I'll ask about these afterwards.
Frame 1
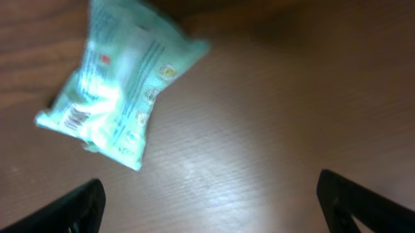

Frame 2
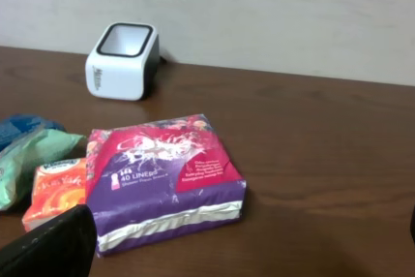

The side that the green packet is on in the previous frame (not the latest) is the left.
